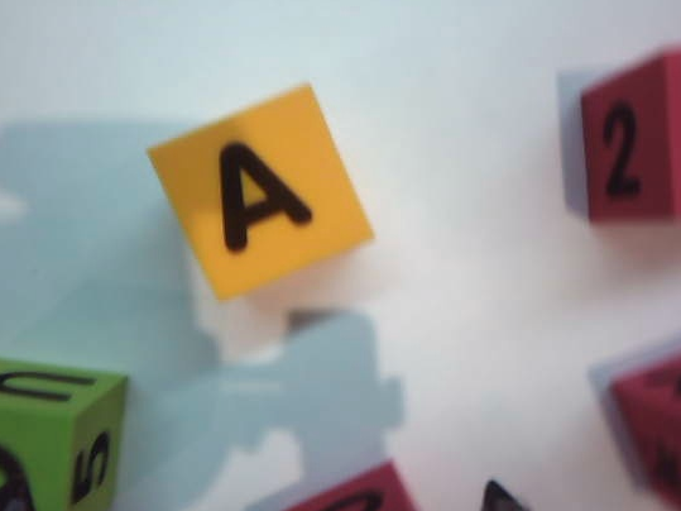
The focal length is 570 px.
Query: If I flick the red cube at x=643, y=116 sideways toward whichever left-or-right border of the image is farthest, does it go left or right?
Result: Left
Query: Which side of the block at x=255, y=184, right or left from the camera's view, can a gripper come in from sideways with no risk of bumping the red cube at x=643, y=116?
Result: Left
